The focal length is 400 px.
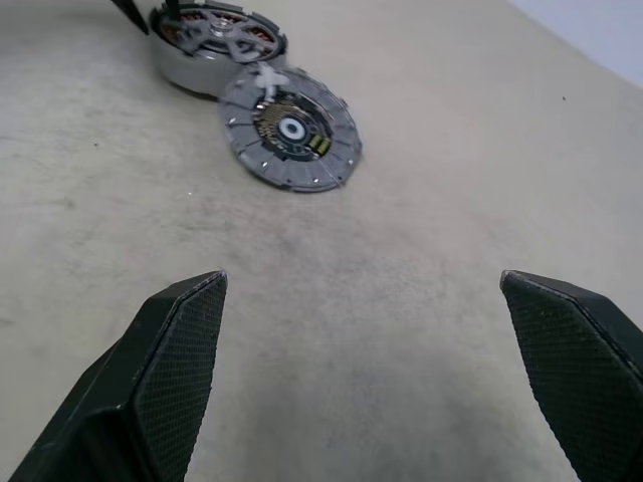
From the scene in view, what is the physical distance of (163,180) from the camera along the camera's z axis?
190mm

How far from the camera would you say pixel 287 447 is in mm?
132

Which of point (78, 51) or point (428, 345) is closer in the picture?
point (428, 345)

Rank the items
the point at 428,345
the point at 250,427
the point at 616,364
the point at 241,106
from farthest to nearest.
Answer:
the point at 241,106, the point at 428,345, the point at 250,427, the point at 616,364

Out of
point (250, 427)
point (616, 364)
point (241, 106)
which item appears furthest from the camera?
point (241, 106)

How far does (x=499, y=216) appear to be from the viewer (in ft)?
0.798

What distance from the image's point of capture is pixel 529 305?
3.48 inches

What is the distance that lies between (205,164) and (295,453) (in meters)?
0.140

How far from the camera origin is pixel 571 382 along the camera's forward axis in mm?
74

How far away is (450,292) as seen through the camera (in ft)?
0.635

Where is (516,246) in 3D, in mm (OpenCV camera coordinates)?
(117, 3, 230)

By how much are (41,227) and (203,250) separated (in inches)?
2.44

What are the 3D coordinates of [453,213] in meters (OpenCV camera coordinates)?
(0.081, -0.016, 0.234)

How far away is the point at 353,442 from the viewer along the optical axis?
0.138m

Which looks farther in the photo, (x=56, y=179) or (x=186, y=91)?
(x=186, y=91)

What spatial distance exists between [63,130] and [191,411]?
0.555ft

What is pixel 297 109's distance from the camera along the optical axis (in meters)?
0.235

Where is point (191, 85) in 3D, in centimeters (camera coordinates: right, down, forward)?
(-7.2, -9.1, 23.3)

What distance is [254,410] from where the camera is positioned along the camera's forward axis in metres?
0.136

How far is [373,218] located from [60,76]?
180 mm

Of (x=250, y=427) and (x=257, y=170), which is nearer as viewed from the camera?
(x=250, y=427)

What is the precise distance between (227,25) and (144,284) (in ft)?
0.600

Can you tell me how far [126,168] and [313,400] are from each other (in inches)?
5.28
